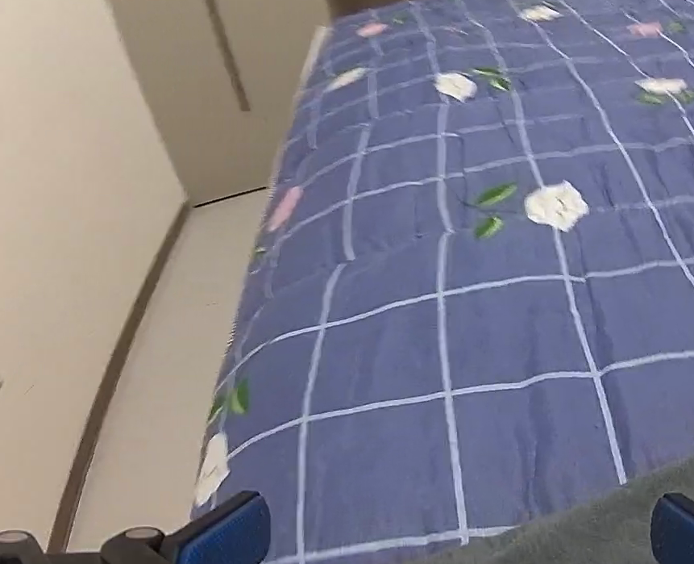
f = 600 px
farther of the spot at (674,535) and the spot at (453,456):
the spot at (453,456)
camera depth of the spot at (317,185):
490 millimetres
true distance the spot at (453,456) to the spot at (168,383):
1036 millimetres
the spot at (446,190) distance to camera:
412 millimetres
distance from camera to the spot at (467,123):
487 millimetres
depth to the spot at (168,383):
1183 millimetres
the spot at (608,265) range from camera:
309 millimetres
